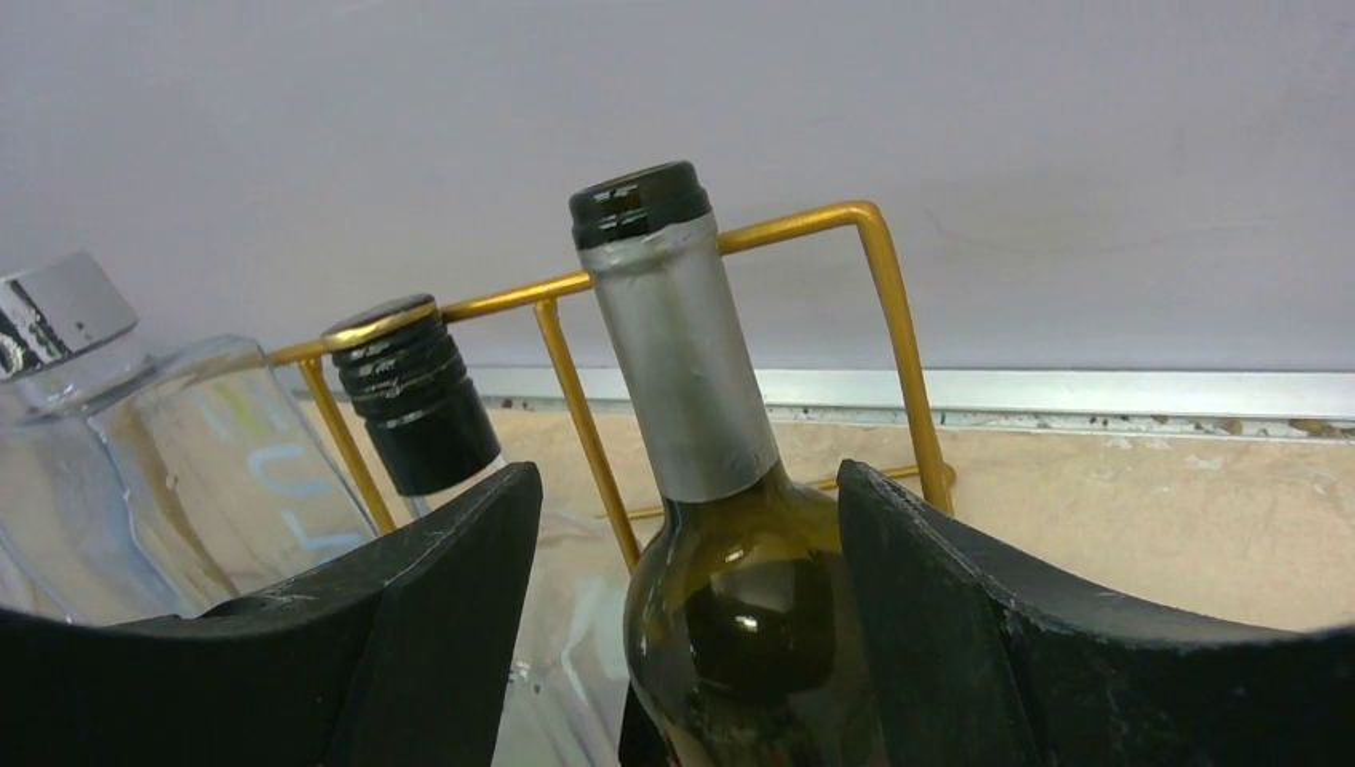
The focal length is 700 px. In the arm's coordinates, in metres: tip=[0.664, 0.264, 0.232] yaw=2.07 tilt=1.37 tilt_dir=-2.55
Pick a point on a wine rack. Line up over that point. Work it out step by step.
Wine rack: at (858, 214)
Spot straight below the gripper: (694, 525)
Error right in the picture ≈ 0.047 m
Error up in the picture ≈ 0.052 m
Picture right, in the arm's axes = (cos(yaw), sin(yaw)) = (cos(2.07), sin(2.07)) = (-0.479, 0.878)
Picture up, in the arm's axes = (-sin(yaw), cos(yaw)) = (-0.878, -0.479)
Move = error right * picture right + error up * picture up = 0.047 * (-0.479, 0.878) + 0.052 * (-0.878, -0.479) = (-0.068, 0.016) m
New position = tip + move = (0.664, 0.264) + (-0.068, 0.016) = (0.596, 0.280) m
Distance to move = sqrt((-0.068)^2 + 0.016^2) = 0.070 m
Lined up before the move (within 0.02 m)? 0.070 >= 0.02, so no
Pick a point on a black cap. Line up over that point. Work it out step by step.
Black cap: at (651, 198)
Spot straight below the gripper: (694, 525)
Error right in the picture ≈ 0.012 m, ignoring height (the point only appears left of the landing spot because of the viewpoint)
Error up in the picture ≈ 0.047 m
Picture right, in the arm's axes = (cos(yaw), sin(yaw)) = (cos(2.07), sin(2.07)) = (-0.479, 0.878)
Picture up, in the arm's axes = (-sin(yaw), cos(yaw)) = (-0.878, -0.479)
Move = error right * picture right + error up * picture up = 0.012 * (-0.479, 0.878) + 0.047 * (-0.878, -0.479) = (-0.047, -0.012) m
New position = tip + move = (0.664, 0.264) + (-0.047, -0.012) = (0.617, 0.252) m
Distance to move = sqrt((-0.047)^2 + (-0.012)^2) = 0.049 m
Lined up before the move (within 0.02 m)? 0.049 >= 0.02, so no
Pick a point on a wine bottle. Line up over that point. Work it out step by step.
Wine bottle: at (745, 655)
Spot straight below the gripper: (694, 525)
Error right in the picture ≈ 0.008 m
Error up in the picture ≈ -0.026 m
Picture right, in the arm's axes = (cos(yaw), sin(yaw)) = (cos(2.07), sin(2.07)) = (-0.479, 0.878)
Picture up, in the arm's axes = (-sin(yaw), cos(yaw)) = (-0.878, -0.479)
Move = error right * picture right + error up * picture up = 0.008 * (-0.479, 0.878) + (-0.026) * (-0.878, -0.479) = (0.019, 0.019) m
New position = tip + move = (0.664, 0.264) + (0.019, 0.019) = (0.683, 0.283) m
Distance to move = sqrt(0.019^2 + 0.019^2) = 0.027 m
Lined up before the move (within 0.02 m)? 0.027 >= 0.02, so no
